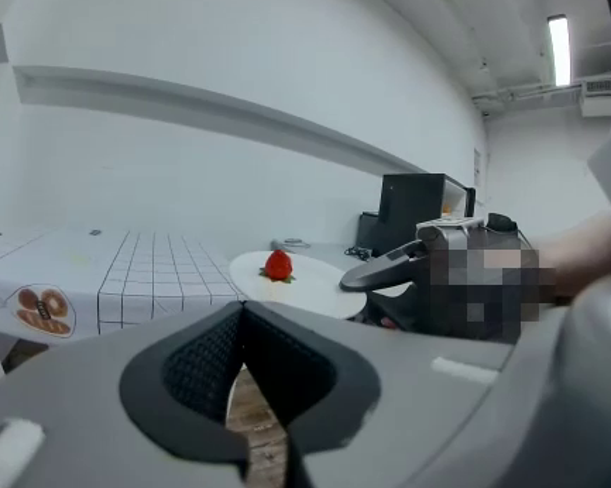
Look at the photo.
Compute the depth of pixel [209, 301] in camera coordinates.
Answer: roughly 18.7 in
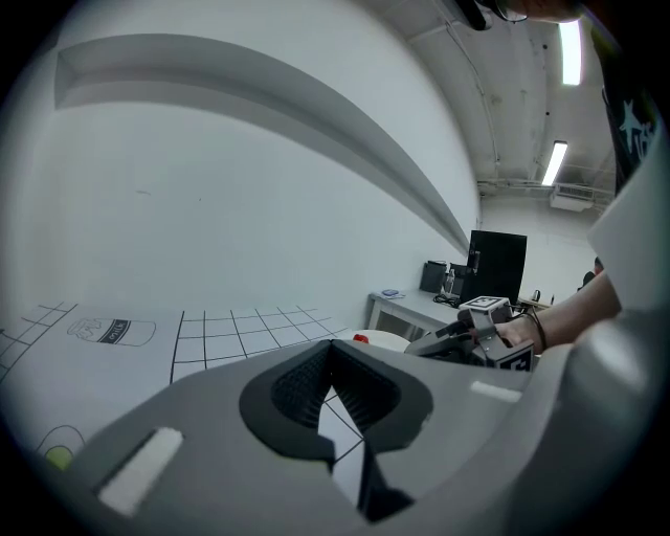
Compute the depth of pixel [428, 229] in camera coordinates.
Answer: roughly 43.2 in
